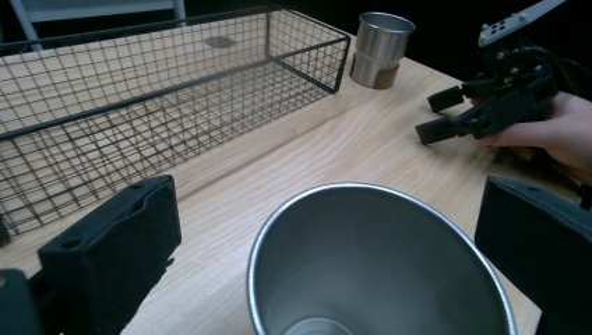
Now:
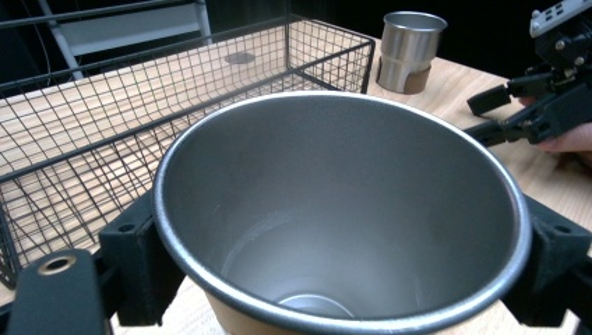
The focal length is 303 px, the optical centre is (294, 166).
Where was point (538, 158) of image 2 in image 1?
[481, 152]
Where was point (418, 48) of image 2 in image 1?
[388, 47]
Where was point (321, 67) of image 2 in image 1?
[300, 58]
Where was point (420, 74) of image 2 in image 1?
[389, 72]
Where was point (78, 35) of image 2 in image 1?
[38, 1]
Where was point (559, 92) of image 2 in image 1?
[499, 96]
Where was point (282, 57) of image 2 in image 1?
[263, 45]
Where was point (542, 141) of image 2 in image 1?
[484, 137]
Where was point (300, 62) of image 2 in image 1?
[280, 50]
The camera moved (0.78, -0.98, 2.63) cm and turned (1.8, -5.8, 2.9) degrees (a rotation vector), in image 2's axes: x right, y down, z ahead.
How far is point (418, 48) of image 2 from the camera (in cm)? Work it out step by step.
In image 1: (388, 47)
Lens distortion: small
Without the rotation = (388, 47) rotated by (-1.8, 5.8, -2.9) degrees = (415, 48)
Disparity in x = 415 − 418 = -3 px, too small to triangulate
Estimated depth ≈ 36.4 cm
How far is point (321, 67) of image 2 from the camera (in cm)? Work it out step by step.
In image 1: (300, 58)
Lens distortion: small
Without the rotation = (300, 58) rotated by (-1.8, 5.8, -2.9) degrees = (325, 67)
Disparity in x = 325 − 321 = 4 px, too small to triangulate
Estimated depth ≈ 46.6 cm
